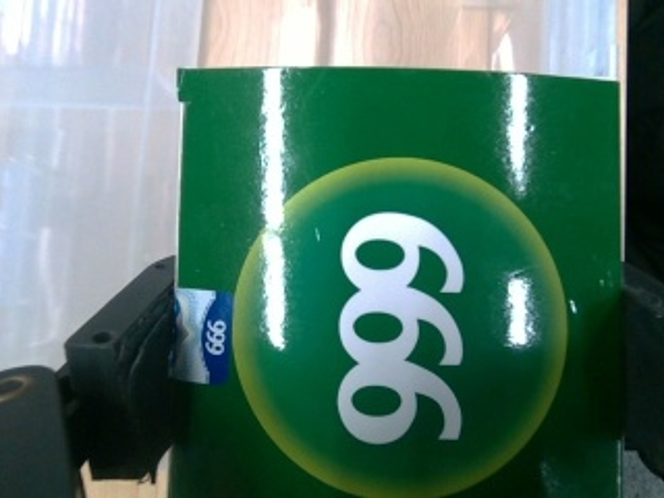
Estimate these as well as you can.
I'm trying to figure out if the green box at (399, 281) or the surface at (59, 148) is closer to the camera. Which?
The green box at (399, 281)

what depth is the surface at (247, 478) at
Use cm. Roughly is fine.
About 8 cm

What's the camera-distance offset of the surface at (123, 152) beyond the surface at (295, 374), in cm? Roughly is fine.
About 18 cm

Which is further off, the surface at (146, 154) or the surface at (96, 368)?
The surface at (146, 154)

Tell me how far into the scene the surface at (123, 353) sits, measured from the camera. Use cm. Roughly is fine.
About 6 cm

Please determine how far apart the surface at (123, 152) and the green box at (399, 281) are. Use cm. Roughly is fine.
About 23 cm

